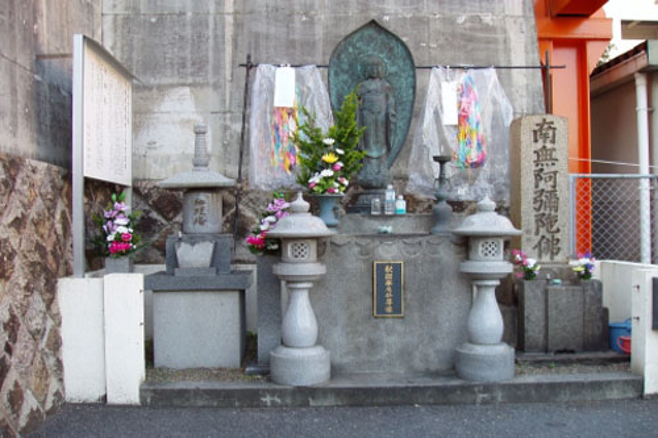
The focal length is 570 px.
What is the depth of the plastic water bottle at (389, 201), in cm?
671.1
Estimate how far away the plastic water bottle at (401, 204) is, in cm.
672.7
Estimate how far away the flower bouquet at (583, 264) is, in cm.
648.0
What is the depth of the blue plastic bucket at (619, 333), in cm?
639.5
